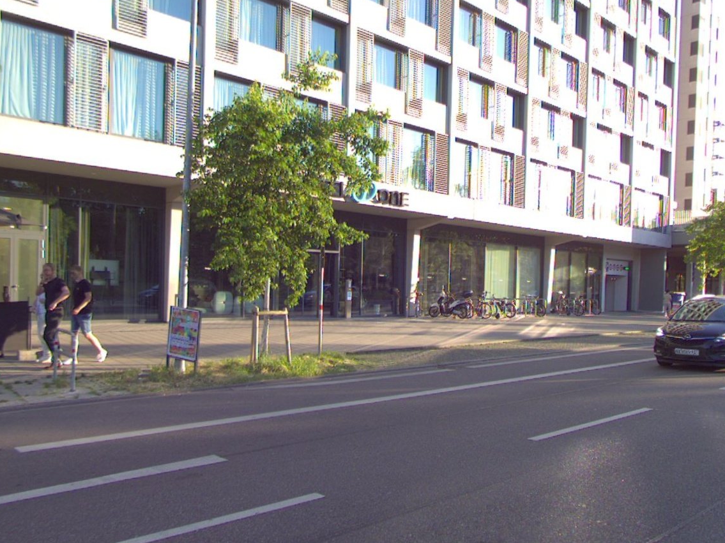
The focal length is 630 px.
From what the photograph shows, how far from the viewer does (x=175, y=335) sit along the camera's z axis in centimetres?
1109

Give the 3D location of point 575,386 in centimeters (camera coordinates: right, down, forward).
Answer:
(361, 189, 1087)

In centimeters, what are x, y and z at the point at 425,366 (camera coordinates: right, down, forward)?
(136, 201, 1384)

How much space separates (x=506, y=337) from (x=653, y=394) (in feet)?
31.7

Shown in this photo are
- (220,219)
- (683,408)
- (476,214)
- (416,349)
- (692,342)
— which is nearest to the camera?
(683,408)

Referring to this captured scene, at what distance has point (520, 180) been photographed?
3018 cm

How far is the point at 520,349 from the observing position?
17568 millimetres

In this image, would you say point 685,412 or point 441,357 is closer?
point 685,412

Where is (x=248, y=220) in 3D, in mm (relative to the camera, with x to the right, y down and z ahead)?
(-2067, -887, 11412)

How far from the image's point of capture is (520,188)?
100 feet

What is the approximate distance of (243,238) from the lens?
1174 cm

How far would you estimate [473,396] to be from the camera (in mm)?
9692

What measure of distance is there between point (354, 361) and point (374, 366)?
63 cm

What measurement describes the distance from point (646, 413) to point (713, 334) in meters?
6.46

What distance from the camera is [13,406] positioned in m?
8.32

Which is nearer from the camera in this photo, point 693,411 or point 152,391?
point 693,411

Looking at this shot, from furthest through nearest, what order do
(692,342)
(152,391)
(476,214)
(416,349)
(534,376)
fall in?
(476,214), (416,349), (692,342), (534,376), (152,391)

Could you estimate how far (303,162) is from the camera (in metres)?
12.5

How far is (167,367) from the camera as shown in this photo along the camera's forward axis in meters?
11.0

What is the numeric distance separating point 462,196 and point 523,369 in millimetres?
14553

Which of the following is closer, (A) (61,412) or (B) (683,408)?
(A) (61,412)

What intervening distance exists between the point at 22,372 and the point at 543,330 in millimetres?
17475

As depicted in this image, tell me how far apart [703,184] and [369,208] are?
5966 centimetres
